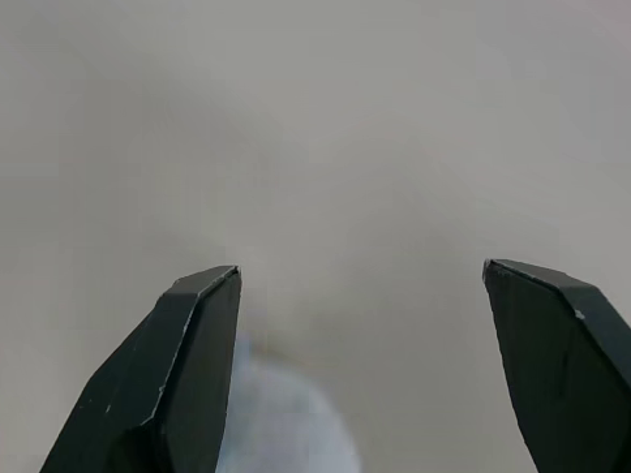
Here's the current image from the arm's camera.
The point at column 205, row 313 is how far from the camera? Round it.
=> I'd estimate 3 inches.
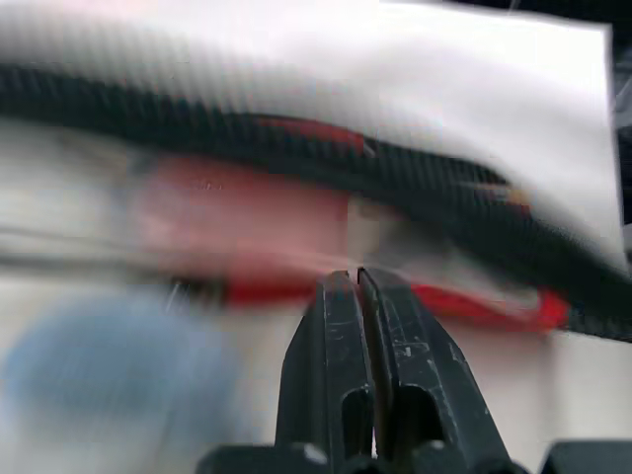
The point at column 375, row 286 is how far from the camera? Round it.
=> I'd estimate 3 inches.
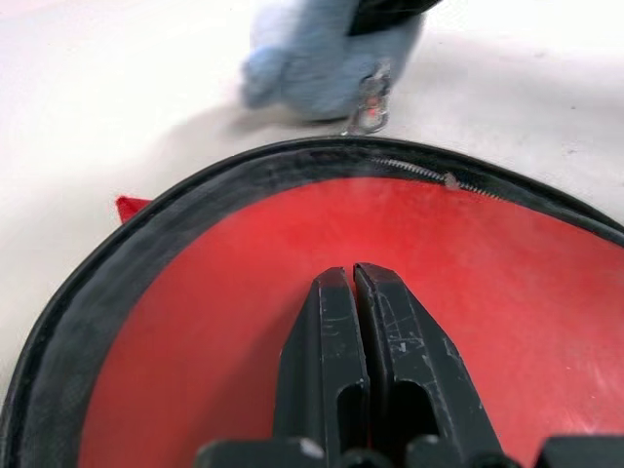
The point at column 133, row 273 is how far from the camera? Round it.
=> I'd estimate 4 inches.
